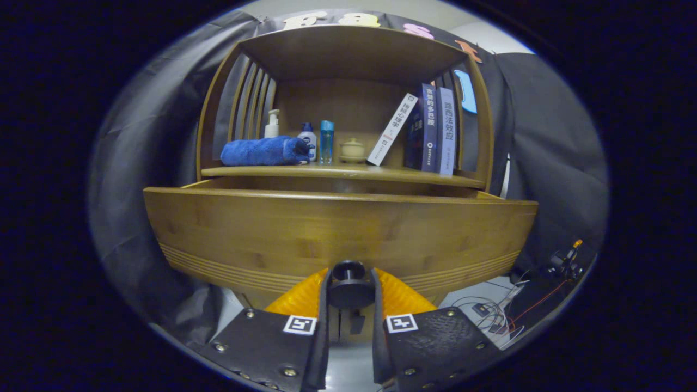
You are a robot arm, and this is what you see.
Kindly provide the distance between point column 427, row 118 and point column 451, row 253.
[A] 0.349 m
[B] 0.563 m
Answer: A
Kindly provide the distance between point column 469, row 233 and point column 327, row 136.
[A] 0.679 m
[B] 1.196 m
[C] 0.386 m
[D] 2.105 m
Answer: C
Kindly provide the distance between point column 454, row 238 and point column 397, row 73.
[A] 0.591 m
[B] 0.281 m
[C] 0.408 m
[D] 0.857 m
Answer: A
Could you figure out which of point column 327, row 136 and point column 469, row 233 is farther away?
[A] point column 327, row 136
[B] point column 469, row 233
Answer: A
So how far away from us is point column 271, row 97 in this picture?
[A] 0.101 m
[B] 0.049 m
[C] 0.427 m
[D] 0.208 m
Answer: C
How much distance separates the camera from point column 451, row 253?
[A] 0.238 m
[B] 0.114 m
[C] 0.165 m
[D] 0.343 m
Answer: C
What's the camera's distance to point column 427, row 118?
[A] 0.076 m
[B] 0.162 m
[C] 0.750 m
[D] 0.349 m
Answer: D
